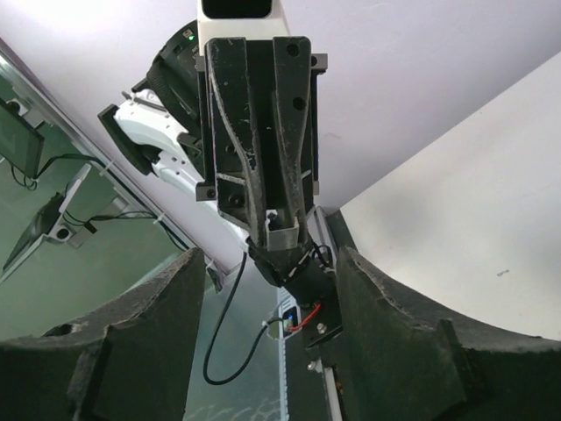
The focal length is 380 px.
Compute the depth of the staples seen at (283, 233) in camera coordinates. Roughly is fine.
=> Roughly 16 centimeters.
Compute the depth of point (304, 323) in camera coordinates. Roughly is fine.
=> Roughly 55 centimeters.
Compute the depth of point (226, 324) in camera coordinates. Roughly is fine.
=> Roughly 73 centimeters.
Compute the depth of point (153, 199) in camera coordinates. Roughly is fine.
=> Roughly 86 centimeters.
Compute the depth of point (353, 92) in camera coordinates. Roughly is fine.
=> Roughly 77 centimeters.
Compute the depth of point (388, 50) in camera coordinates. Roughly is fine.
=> Roughly 74 centimeters.
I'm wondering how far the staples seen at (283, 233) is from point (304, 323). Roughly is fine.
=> Roughly 42 centimeters.
